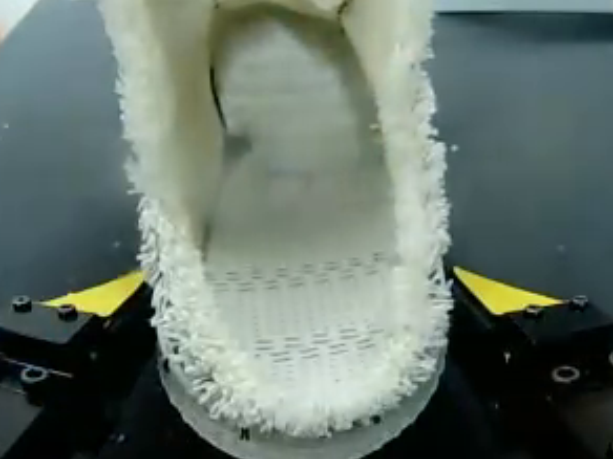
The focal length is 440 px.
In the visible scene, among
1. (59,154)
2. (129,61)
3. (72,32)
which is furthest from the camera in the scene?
(72,32)

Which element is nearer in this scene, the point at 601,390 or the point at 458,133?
the point at 601,390

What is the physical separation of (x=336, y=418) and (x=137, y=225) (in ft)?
0.360

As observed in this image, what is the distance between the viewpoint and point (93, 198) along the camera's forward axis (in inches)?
6.53

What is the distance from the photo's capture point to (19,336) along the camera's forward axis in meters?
0.069

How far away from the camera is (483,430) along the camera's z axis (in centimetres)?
10.6

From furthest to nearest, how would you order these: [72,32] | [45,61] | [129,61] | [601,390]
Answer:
1. [72,32]
2. [45,61]
3. [129,61]
4. [601,390]

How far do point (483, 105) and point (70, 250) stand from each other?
0.699ft

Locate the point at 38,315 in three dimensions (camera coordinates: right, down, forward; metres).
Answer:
(-0.052, 0.020, 0.077)

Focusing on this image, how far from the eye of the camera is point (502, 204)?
17.0 centimetres

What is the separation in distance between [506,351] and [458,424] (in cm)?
4.1

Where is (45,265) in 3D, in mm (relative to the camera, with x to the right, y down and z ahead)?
(-92, 18, 140)

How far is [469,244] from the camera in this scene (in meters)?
0.155

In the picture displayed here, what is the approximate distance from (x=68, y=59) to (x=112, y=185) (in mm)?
154

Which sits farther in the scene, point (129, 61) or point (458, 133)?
point (458, 133)

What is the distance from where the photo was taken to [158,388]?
115 millimetres

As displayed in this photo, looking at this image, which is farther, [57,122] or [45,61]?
[45,61]

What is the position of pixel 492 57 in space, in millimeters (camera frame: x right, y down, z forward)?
(131, -114, 273)

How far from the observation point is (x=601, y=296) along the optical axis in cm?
13.4

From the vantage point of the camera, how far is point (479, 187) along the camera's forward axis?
0.177m

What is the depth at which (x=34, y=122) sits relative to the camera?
20.3 cm

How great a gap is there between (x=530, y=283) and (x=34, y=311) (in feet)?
0.476

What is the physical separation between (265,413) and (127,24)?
10.0 cm
